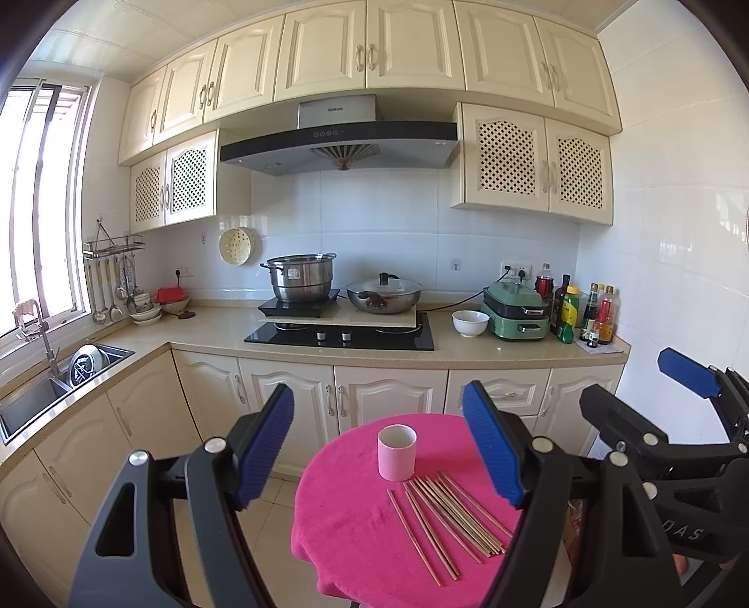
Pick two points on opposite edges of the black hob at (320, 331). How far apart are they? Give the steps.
Physical size ≈ 74.6 cm
Endpoints: (255, 331), (430, 331)
Size in pixels = 430 - 255 = 175 px
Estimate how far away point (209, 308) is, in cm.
154.3
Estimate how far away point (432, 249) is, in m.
1.371
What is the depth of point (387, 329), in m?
1.146
